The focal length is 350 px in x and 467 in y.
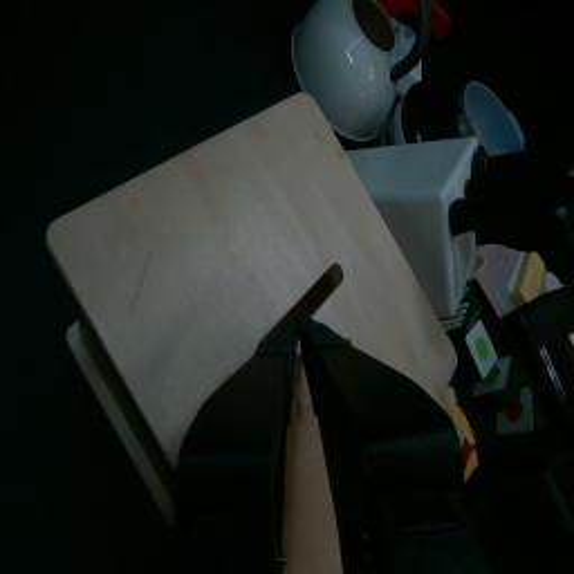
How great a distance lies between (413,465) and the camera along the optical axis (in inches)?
2.78

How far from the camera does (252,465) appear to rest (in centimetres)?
7.0

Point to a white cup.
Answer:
(483, 113)

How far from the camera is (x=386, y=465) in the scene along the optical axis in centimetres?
7.0

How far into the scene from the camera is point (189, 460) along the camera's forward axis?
2.76 inches
